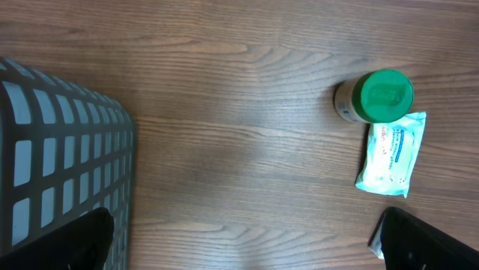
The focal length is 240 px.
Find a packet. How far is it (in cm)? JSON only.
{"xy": [394, 138], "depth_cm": 35.3}
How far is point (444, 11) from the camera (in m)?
0.367
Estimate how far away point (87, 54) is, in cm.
37.2
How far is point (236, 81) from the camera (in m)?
0.375
